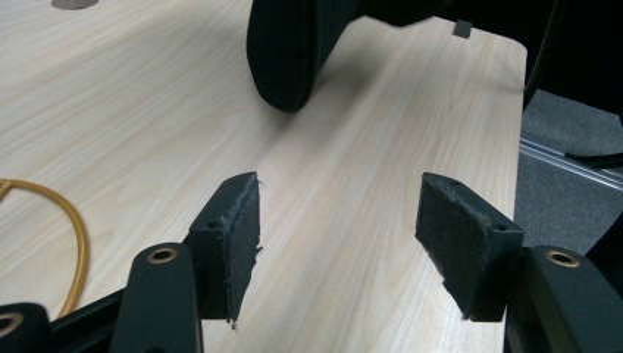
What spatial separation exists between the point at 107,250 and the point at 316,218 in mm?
132

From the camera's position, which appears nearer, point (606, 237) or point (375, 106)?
point (375, 106)

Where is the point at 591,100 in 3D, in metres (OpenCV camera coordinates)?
(1.113, -0.303, 1.260)

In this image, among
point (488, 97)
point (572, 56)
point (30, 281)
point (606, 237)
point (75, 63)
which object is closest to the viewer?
point (30, 281)

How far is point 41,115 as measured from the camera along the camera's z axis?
0.849 ft

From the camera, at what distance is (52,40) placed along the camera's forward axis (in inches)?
12.80

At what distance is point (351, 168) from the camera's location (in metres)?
0.255

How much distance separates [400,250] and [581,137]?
1624 millimetres

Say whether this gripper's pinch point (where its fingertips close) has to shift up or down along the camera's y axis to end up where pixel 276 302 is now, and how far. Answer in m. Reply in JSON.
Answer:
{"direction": "down", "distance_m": 0.065}

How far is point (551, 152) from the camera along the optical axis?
4.262 feet

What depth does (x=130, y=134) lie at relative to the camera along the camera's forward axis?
25.4 centimetres

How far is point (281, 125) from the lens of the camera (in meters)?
0.278

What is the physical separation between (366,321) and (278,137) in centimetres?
15.6

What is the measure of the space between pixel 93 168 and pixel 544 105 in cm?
182.1

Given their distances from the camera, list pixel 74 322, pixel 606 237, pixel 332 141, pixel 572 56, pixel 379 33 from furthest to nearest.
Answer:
pixel 572 56, pixel 606 237, pixel 379 33, pixel 332 141, pixel 74 322

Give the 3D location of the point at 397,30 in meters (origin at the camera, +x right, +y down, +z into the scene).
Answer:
(0.111, -0.190, 0.411)

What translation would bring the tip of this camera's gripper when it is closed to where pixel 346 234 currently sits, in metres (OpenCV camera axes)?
(0.014, 0.032, 0.104)

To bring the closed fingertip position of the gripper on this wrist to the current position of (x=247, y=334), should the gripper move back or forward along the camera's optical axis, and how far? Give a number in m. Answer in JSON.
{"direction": "forward", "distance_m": 0.059}

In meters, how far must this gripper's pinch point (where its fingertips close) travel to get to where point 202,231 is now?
0.055

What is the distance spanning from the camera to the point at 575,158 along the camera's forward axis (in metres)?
1.278

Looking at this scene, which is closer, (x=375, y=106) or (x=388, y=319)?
(x=388, y=319)

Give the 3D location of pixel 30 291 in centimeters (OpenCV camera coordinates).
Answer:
(-15.5, 6.4, 17.5)

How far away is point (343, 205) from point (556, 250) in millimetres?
167

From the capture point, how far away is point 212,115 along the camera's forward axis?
27.8 cm

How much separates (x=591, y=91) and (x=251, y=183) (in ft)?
5.349

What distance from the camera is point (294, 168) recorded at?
249 mm

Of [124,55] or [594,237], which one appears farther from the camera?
[594,237]
